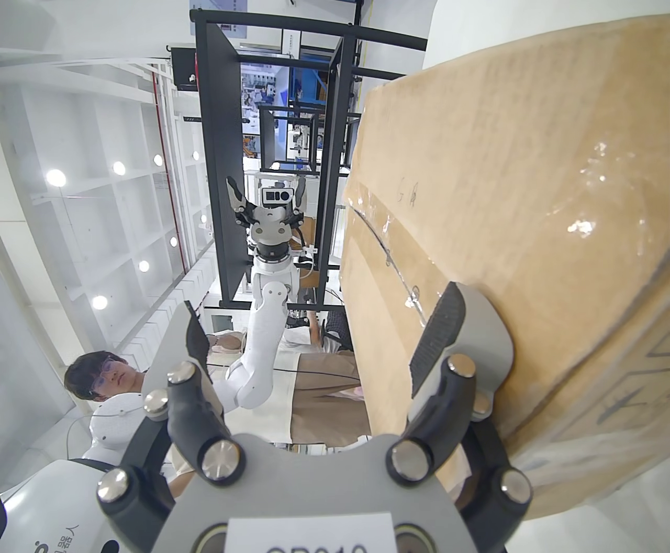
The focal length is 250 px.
How far back from the lens is the surface at (561, 386)? Measure in feet. Answer in a sentence. Answer: The surface at (561, 386) lies at roughly 0.2 ft from the camera.
How far is the surface at (69, 120) located from the surface at (54, 156)? Measure in feet. Answer in a sentence. Answer: The Euclidean distance from the surface at (69, 120) to the surface at (54, 156) measures 1.7 ft.
For this image, determine the depth of the surface at (209, 179). Measure in feet. Answer in a sentence. Answer: The distance between the lens and the surface at (209, 179) is 2.2 ft.
What depth would a depth sensor at the camera report for the surface at (466, 253)? Measure in feet. Answer in a sentence. Answer: Looking through the camera, the surface at (466, 253) is about 0.3 ft away.
Which one is more in the foreground, the surface at (120, 318) or the surface at (54, 156)? Answer in a sentence. Answer: Of the surface at (120, 318) and the surface at (54, 156), nearest the camera position is the surface at (54, 156).
